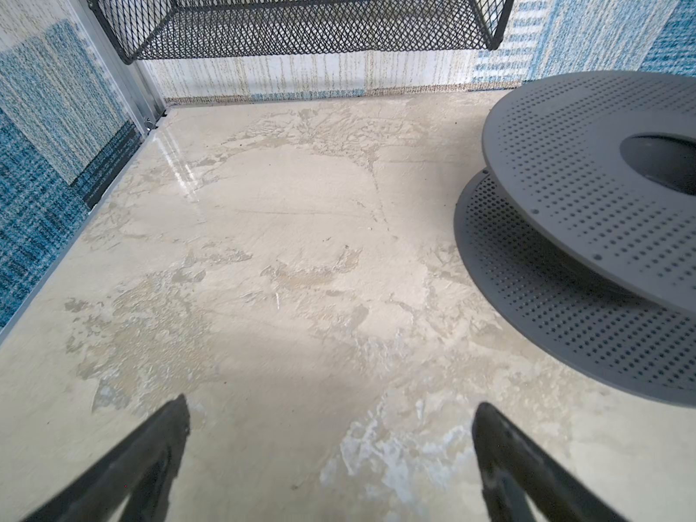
**Question:** up or down in the cam view to aim at the grey perforated spool seen at (606, 203)
**Answer:** up

**Question:** How far ahead of your fingertips is the grey perforated spool seen at (606, 203), counting only the way the gripper faces? Measure in m. A rough figure will do.
**Answer:** 0.07 meters

**Question:** What lateral offset do the fingertips have to make up to be aligned with the grey perforated spool seen at (606, 203)? Measure in m. A rough figure will do.
**Answer:** right: 0.14 meters

